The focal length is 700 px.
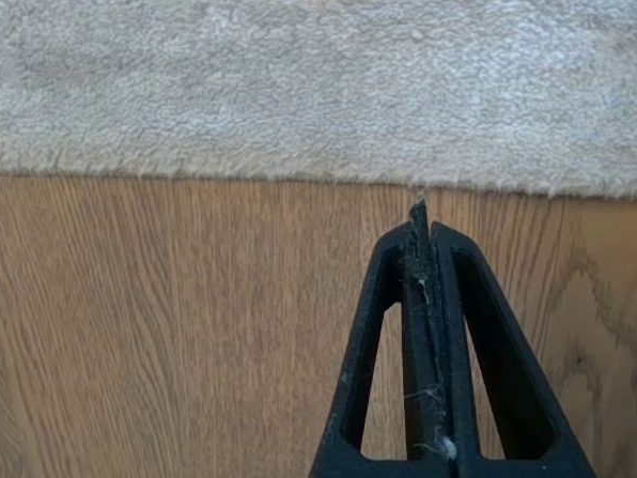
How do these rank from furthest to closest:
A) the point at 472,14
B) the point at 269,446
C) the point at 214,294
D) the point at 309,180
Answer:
the point at 269,446 > the point at 214,294 > the point at 309,180 > the point at 472,14

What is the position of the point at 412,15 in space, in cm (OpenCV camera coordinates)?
(5.3, -12.3, 38.7)

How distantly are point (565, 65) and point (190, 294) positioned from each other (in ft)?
0.910

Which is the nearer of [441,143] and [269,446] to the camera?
[441,143]

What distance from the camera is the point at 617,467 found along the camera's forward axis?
49.2 cm

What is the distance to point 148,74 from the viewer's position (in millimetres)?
413

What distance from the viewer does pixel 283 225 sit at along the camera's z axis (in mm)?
448

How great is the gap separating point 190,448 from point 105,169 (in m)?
0.221

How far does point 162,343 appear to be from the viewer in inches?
19.24

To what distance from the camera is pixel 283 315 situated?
1.549 ft

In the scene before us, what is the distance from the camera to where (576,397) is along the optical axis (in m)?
0.474

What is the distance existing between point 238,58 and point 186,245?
0.419 feet

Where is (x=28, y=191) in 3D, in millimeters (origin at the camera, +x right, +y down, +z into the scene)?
(-185, -29, 456)

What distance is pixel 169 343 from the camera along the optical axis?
0.488 meters

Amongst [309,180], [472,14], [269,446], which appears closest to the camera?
[472,14]

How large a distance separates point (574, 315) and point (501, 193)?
102 mm

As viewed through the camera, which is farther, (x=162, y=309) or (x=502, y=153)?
(x=162, y=309)

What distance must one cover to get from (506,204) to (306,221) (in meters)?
0.128

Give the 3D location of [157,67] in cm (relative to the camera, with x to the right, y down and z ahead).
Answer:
(-9.2, -9.8, 41.2)

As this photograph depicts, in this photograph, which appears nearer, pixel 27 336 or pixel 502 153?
pixel 502 153

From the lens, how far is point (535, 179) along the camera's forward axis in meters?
0.395

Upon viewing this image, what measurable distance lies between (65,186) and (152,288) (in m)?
0.085

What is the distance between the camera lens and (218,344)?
48.4 centimetres
